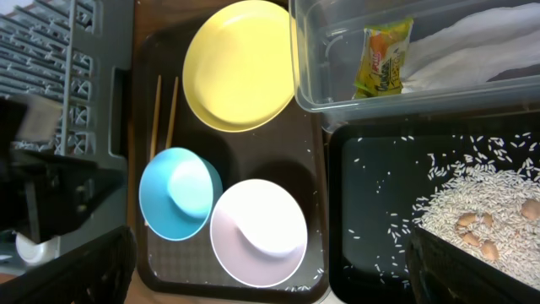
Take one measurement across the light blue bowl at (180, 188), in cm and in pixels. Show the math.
Real size ≈ 11.7 cm
Edges: (155, 233), (197, 155)
Size in pixels = sqrt((197 - 155)^2 + (233 - 155)^2) = 89 px
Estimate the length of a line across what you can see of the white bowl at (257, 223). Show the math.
Real size ≈ 11.8 cm
Edges: (259, 180), (259, 286)
Size in pixels = 286 - 180 = 106 px
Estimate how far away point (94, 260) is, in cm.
7.5
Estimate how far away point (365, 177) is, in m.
0.316
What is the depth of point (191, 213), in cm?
39.6
